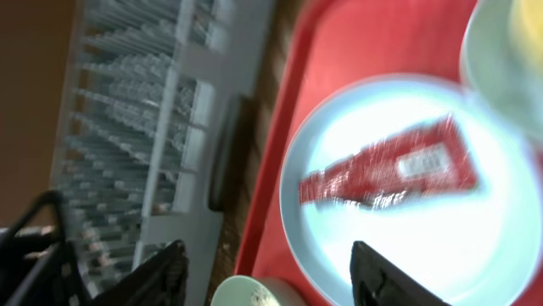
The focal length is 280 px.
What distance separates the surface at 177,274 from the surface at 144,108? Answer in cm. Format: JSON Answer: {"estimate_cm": 42.4}
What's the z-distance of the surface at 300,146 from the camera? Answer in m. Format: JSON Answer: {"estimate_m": 0.269}
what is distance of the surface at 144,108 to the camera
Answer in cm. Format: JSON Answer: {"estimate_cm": 46.0}
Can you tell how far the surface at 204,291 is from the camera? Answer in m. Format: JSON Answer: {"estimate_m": 0.370}
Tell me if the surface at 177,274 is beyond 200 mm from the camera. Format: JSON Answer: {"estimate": false}
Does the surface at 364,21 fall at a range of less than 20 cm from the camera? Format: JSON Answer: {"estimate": false}
